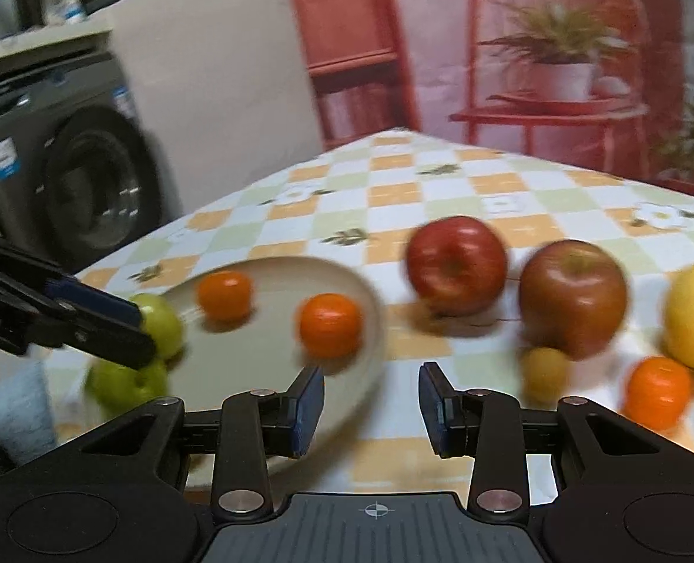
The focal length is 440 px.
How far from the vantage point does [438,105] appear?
84.0 centimetres

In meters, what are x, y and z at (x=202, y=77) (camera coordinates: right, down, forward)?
(-0.436, -0.600, 1.152)

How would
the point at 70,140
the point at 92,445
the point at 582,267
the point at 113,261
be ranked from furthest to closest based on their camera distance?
the point at 70,140 → the point at 113,261 → the point at 582,267 → the point at 92,445

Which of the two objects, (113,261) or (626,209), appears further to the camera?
(113,261)

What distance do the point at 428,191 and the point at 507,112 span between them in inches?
20.54

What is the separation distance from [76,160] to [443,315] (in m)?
1.157

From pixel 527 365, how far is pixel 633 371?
54 millimetres

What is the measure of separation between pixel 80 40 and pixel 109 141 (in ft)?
1.137

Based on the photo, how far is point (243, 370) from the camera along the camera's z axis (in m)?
0.264

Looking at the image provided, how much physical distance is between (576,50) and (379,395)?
0.855 meters

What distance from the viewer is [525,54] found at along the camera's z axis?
0.750 metres

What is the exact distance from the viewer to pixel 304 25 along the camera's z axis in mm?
776

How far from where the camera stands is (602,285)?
188 mm

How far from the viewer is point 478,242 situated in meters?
0.241

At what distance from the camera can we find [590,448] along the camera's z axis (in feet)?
0.214

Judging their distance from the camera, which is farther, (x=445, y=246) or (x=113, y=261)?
(x=113, y=261)

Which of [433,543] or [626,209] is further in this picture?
[626,209]

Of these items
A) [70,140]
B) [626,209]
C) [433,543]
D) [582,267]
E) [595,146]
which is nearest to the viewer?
[433,543]

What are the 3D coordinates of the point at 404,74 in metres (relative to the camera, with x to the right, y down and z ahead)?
(0.112, -0.417, 0.810)

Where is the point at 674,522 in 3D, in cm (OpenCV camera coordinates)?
(4.5, 3.4, 4.1)

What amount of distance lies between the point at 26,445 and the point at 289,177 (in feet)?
1.477

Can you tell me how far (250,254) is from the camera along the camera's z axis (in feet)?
1.327

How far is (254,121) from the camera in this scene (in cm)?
121.0
